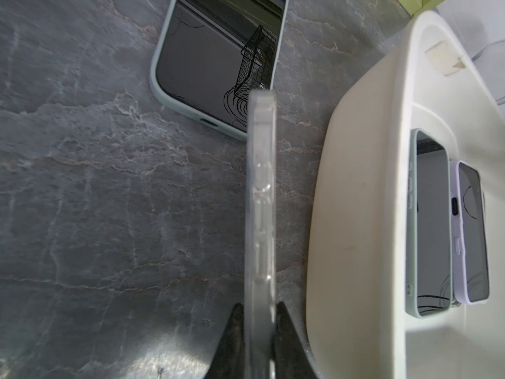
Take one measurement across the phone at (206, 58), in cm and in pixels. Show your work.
Real size ≈ 7.8 cm
Opposite edges: (155, 49), (273, 72)
Size in pixels = √((273 - 155)² + (72 - 49)²) = 120 px
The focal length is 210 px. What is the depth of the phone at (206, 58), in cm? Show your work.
Distance from the camera = focal length · real size / size in pixels = 210 · 7.8 / 120 = 13.7 cm
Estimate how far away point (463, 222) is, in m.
0.238
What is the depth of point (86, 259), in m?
0.098
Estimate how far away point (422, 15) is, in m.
0.131
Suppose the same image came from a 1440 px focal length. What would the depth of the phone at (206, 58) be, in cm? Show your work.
Distance from the camera = focal length · real size / size in pixels = 1440 · 7.8 / 120 = 93.6 cm
